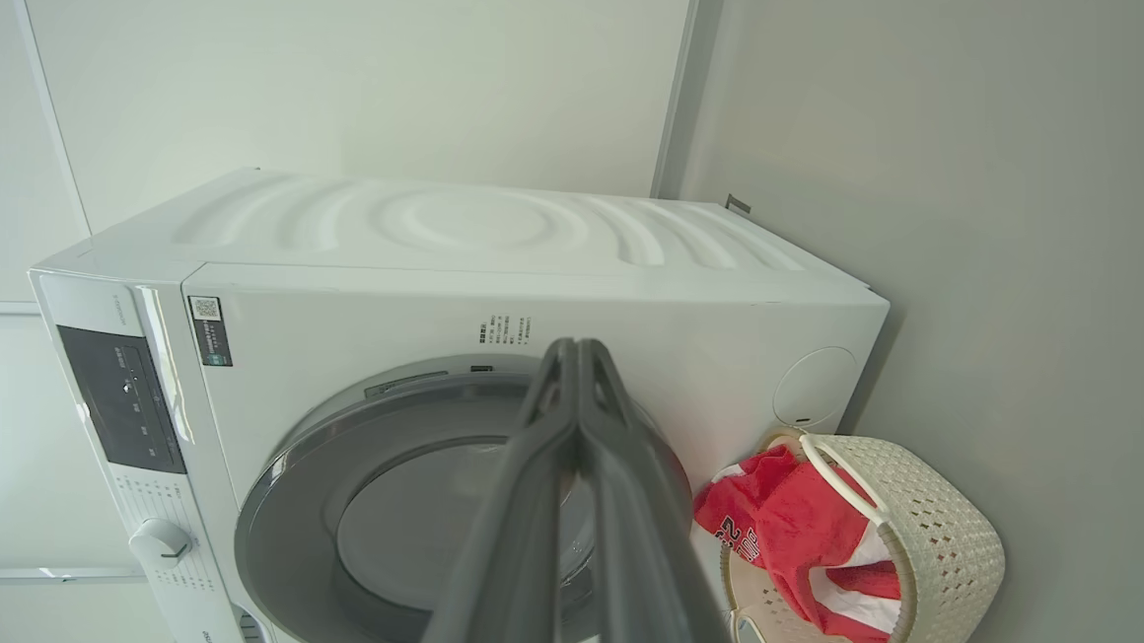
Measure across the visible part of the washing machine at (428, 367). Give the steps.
Actual size: about 80.3 cm
Endpoints: (118, 508), (751, 222)
Size in pixels = sqrt((751 - 118)^2 + (508 - 222)^2) = 695 px
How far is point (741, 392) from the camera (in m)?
0.498
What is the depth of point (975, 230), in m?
0.434
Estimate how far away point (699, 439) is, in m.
0.516
